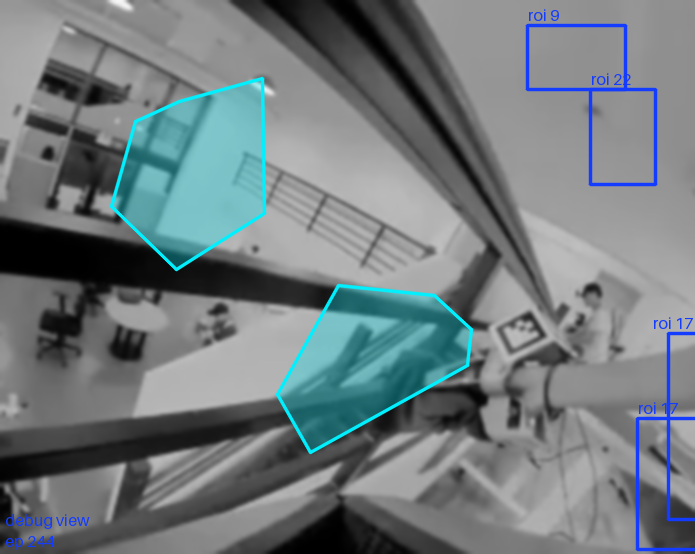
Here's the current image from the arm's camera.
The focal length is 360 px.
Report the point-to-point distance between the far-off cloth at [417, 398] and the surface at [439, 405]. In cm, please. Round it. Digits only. 4
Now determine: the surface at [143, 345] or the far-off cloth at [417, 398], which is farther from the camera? surface at [143, 345]
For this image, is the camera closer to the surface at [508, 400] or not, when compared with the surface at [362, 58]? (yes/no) no
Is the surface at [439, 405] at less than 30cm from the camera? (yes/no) no
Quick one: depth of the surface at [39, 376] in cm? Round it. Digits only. 374
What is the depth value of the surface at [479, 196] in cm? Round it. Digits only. 52
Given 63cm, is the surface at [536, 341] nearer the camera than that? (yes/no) yes
